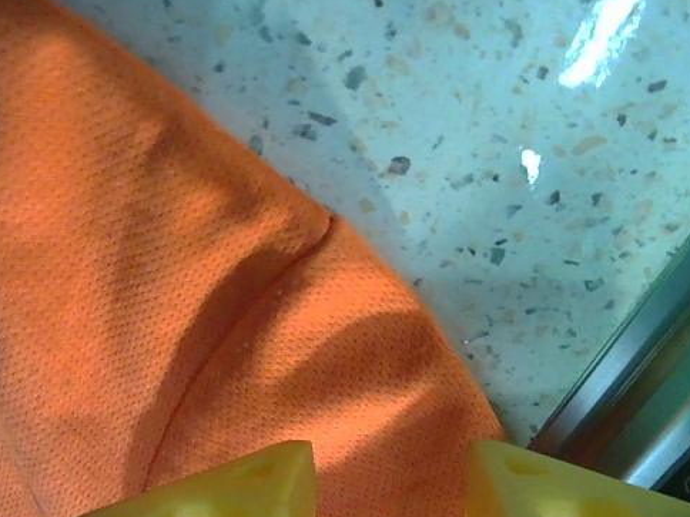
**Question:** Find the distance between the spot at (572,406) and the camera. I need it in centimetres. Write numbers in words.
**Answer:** eleven centimetres

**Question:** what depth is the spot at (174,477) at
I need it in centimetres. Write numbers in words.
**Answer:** twelve centimetres

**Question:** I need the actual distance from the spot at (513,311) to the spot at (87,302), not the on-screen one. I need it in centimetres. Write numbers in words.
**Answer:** eight centimetres

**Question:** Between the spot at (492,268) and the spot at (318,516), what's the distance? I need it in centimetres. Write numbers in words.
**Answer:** seven centimetres

